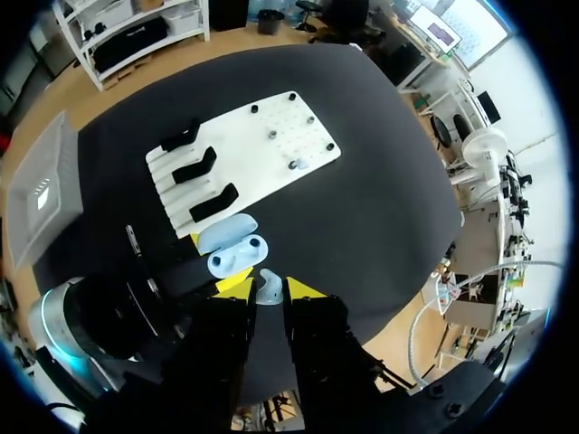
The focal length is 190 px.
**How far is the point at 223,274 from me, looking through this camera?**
14.0 centimetres

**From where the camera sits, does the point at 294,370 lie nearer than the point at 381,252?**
yes

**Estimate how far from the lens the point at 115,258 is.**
21.7 centimetres

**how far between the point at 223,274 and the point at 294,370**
25.5 centimetres

